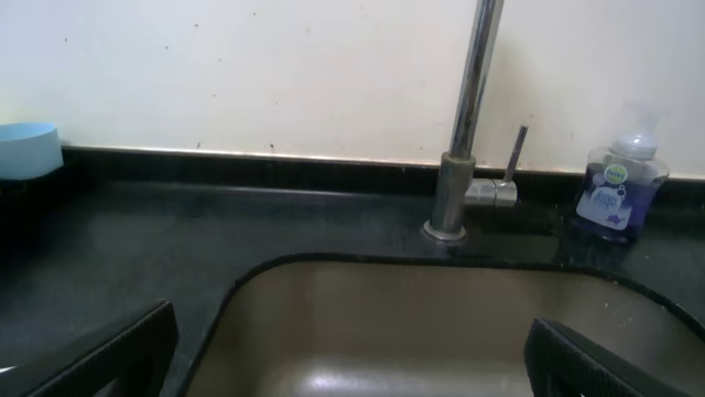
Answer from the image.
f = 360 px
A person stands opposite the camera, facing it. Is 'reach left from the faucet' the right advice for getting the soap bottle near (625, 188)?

yes

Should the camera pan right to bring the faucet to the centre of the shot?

yes

